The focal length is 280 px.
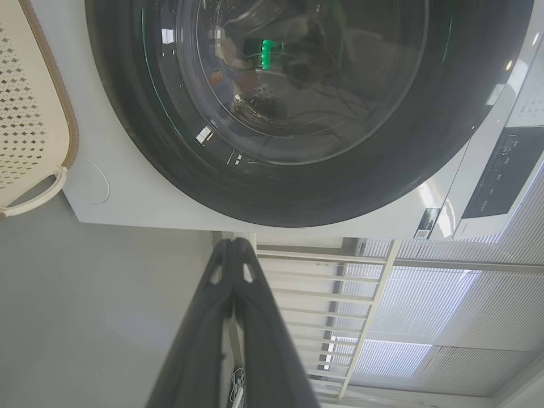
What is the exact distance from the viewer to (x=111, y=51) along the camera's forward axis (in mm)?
281

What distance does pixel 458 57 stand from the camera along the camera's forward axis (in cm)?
29.6

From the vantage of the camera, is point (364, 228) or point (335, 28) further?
point (364, 228)

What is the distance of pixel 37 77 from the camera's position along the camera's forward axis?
1.046 ft

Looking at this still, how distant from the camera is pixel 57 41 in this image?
31.9 cm

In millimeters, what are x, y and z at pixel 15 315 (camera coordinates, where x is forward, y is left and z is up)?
(401, 419, -185)

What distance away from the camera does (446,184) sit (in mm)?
434

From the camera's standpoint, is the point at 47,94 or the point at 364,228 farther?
the point at 364,228

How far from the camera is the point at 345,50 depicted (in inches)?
13.13

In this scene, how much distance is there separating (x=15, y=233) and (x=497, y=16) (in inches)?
27.04

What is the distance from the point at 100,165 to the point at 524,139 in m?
0.621

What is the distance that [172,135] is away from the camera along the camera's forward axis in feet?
1.163

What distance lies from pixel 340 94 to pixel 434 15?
0.119m

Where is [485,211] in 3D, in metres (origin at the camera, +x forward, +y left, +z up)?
(0.458, -0.329, -0.011)

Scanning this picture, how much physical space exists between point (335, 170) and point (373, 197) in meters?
0.060

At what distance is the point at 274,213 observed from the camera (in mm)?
393

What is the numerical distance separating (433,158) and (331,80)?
0.512 ft

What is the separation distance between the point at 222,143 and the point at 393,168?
0.734 ft

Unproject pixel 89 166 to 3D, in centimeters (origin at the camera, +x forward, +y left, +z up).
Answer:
(44.5, 31.5, 6.5)

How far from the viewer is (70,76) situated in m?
0.348
